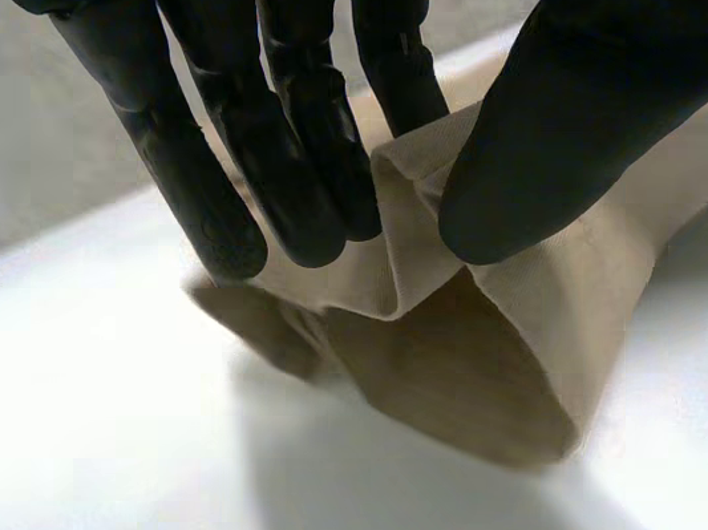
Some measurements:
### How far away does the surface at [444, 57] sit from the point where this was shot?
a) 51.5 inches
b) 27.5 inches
b) 27.5 inches

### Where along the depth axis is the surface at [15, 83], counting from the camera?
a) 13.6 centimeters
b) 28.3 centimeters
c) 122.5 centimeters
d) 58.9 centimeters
d) 58.9 centimeters

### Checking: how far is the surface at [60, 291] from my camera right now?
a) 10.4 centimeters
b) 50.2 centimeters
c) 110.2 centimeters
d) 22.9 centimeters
b) 50.2 centimeters

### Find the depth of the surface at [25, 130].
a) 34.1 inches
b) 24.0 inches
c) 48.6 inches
b) 24.0 inches

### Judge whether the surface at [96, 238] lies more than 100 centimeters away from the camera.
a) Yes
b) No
b) No

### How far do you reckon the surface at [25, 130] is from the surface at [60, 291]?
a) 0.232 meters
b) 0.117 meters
a) 0.232 meters

